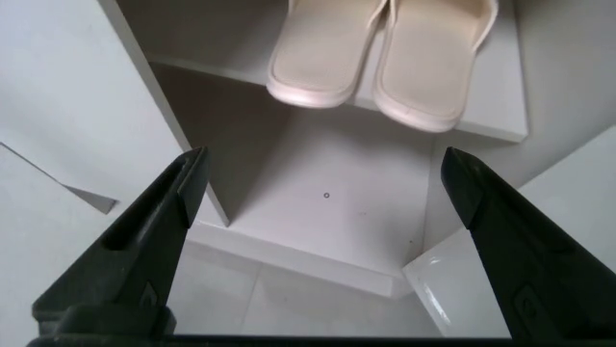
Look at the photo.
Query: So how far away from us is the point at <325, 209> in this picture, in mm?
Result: about 469 mm
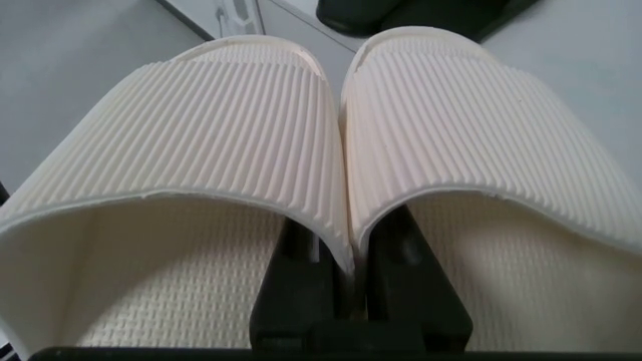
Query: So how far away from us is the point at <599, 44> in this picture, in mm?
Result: about 336 mm
